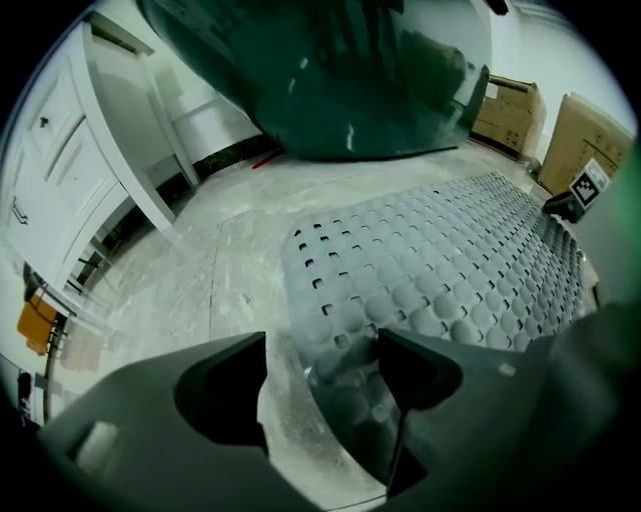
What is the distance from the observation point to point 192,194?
463 millimetres

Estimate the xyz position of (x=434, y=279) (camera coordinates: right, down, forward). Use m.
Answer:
(0.105, 0.021, 0.123)

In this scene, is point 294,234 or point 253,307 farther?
point 294,234

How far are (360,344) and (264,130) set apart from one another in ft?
1.618

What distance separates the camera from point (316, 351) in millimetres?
105

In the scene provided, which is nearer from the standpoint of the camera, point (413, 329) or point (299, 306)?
point (413, 329)

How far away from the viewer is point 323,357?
0.101 meters

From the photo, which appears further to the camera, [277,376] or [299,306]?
[299,306]

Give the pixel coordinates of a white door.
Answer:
[91, 151]

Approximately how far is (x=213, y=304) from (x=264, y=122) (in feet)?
1.302

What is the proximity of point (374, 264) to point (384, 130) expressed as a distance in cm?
31.5

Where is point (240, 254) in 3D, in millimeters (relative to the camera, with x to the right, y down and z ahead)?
(-109, -4, 188)

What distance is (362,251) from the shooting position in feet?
0.515

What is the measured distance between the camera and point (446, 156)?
35.9 centimetres

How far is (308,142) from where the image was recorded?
0.308m

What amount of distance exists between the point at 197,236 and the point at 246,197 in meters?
0.133

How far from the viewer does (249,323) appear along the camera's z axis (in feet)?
0.419

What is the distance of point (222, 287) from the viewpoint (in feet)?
0.520
